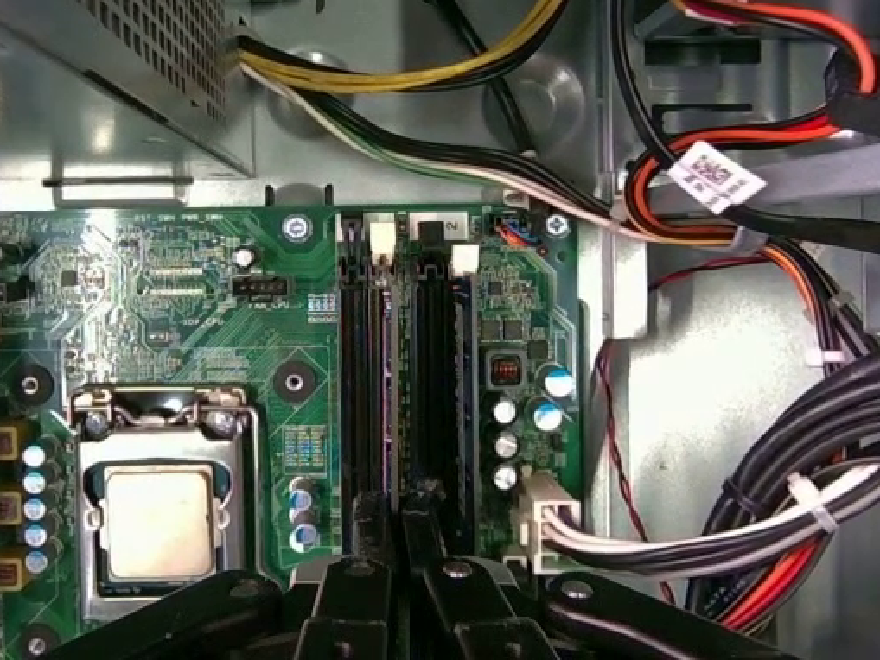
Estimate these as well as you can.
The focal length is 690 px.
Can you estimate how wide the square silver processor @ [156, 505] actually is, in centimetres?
3.1 cm.
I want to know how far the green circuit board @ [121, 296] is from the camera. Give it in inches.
7.6 in.
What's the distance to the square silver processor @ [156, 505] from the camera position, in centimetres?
18.8 cm.
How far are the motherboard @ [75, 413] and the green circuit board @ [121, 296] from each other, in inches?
1.4 in.
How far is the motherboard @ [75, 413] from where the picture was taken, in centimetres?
19.0 cm.
